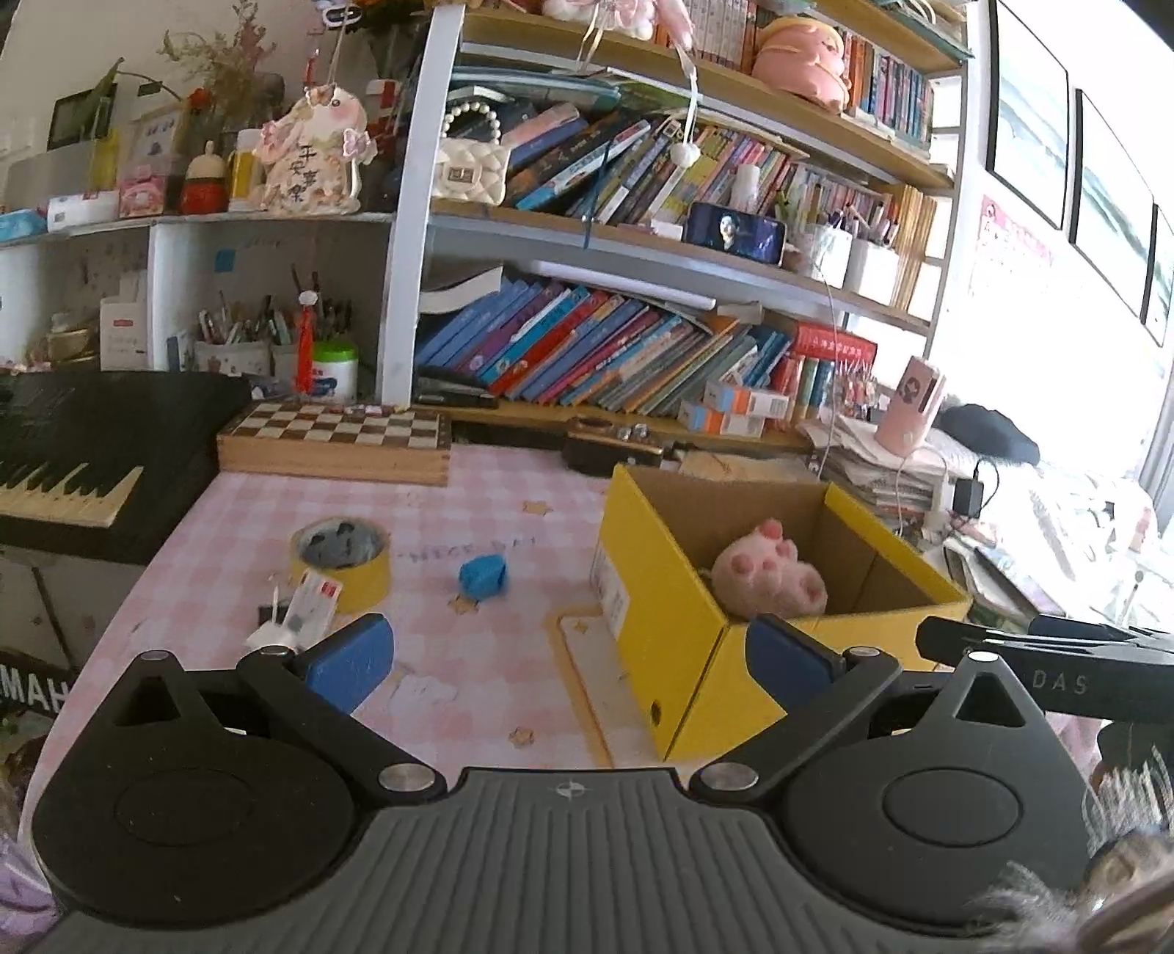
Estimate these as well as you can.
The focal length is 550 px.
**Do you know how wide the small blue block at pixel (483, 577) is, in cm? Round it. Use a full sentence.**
Side to side, the width of the small blue block at pixel (483, 577) is about 4 cm.

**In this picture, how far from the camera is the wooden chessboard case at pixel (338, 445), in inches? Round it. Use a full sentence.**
The wooden chessboard case at pixel (338, 445) sits 23 in from the camera.

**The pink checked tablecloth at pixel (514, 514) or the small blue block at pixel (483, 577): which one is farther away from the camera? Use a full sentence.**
Comparing the small blue block at pixel (483, 577) and the pink checked tablecloth at pixel (514, 514), the more distant object is the pink checked tablecloth.

